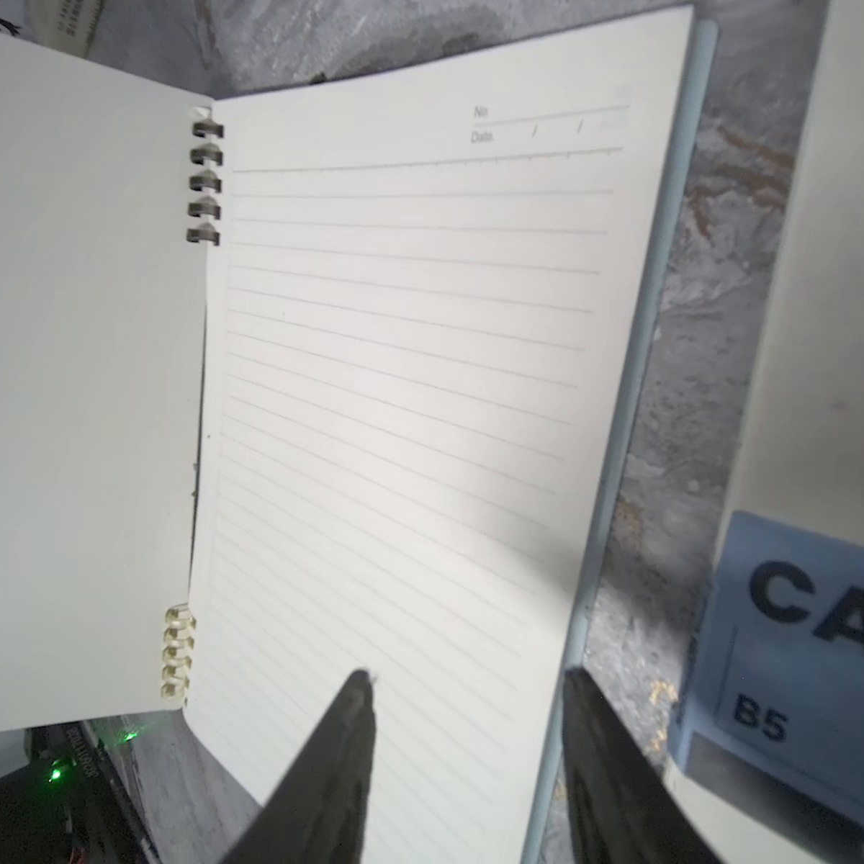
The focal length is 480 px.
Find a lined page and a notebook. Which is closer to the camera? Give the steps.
Lined page: pixel (428, 259), depth ~ 14.3 cm
Notebook: pixel (221, 361), depth ~ 21.1 cm
Comparison: 14.3 < 21.1
Closer: lined page
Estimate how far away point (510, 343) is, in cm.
12.8
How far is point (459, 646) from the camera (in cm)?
14.3
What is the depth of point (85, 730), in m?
0.332
